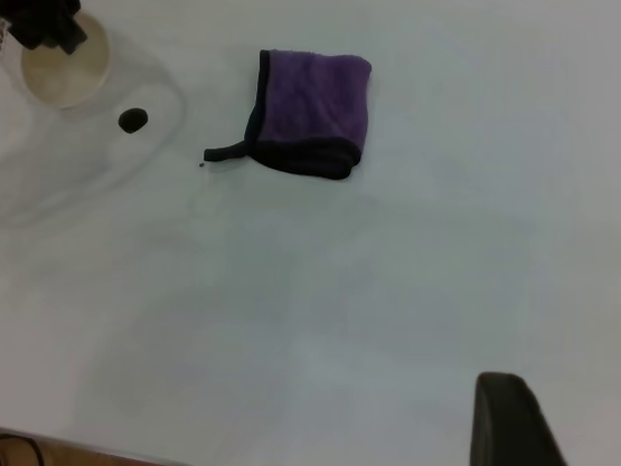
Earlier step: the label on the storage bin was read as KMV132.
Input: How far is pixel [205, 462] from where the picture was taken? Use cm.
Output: Depth: 45.7 cm.
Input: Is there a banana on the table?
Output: No, there is no banana in view.
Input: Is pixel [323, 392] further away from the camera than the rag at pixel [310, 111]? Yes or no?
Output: No.
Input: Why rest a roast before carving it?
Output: Resting helps the meat keep more of its juices when it is cut.
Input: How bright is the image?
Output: Somewhat dim, with soft light
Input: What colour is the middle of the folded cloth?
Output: The middle of the folded cloth is purple.
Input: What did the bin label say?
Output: KMV132
